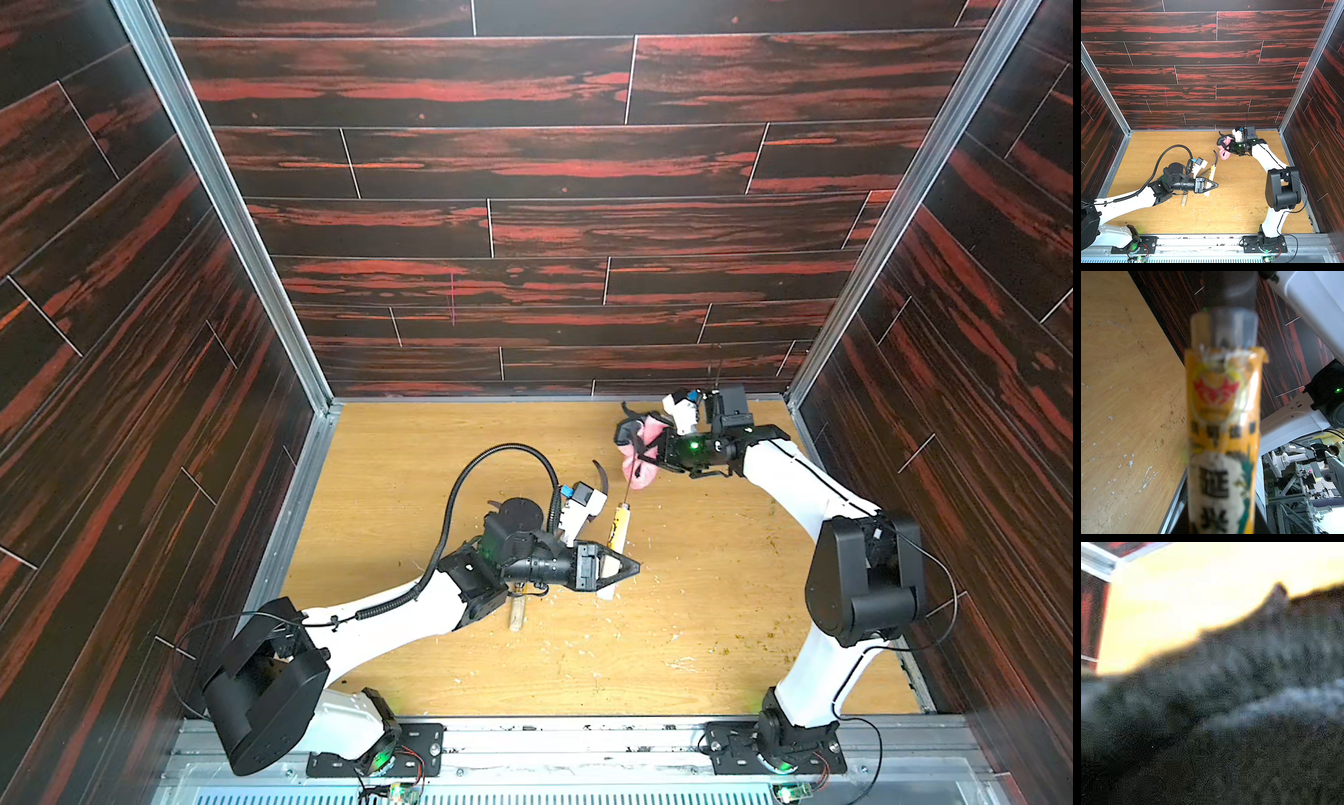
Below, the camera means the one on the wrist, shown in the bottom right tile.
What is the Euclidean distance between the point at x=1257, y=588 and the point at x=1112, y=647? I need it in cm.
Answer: 40.0 cm.
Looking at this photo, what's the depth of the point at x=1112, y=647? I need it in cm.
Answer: 69.4 cm.
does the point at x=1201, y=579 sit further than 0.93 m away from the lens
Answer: No.
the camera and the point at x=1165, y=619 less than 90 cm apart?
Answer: Yes.
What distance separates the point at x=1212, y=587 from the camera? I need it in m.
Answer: 0.452 m.
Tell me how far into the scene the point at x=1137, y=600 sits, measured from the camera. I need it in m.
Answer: 0.638 m.
